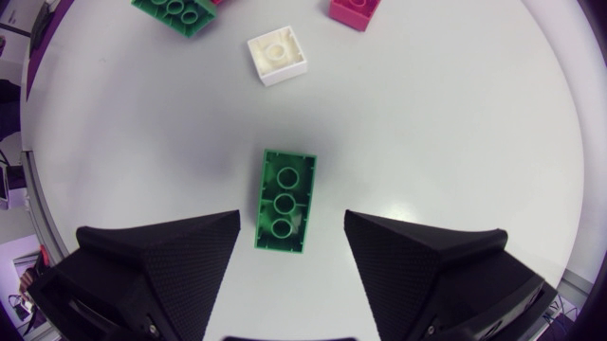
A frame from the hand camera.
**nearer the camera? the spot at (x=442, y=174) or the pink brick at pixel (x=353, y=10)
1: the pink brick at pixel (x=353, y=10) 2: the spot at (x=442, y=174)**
1: the pink brick at pixel (x=353, y=10)

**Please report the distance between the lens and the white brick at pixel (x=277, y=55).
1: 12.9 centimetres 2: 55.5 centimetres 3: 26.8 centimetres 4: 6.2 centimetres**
1: 12.9 centimetres

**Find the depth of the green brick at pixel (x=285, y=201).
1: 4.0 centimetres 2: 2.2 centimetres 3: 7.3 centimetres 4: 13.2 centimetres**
4: 13.2 centimetres

